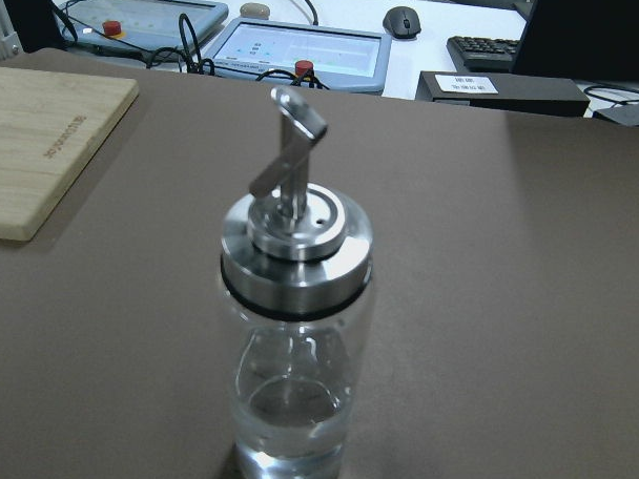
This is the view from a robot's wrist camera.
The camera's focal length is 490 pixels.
> Find the depth of the bottle at (x=294, y=302). (Unit: cm)
Roughly 15.8 centimeters
> The bottle at (x=294, y=302) is how far from the spot at pixel (x=240, y=463)? (Unit: cm)
Roughly 14.0 centimeters
> More than 20 centimeters between the camera and the spot at pixel (x=68, y=256)? Reply YES or NO.
YES
> Judging from the image, how far is the spot at pixel (x=489, y=386) from the spot at pixel (x=519, y=96)? (Unit: cm)
Roughly 48.9 centimeters
> What's the distance from my viewpoint to the spot at pixel (x=489, y=386)? (Unit: cm)
Roughly 30.5 centimeters
> Need the closer of the spot at pixel (x=264, y=362) and the spot at pixel (x=519, y=96) to the camera.
The spot at pixel (x=264, y=362)
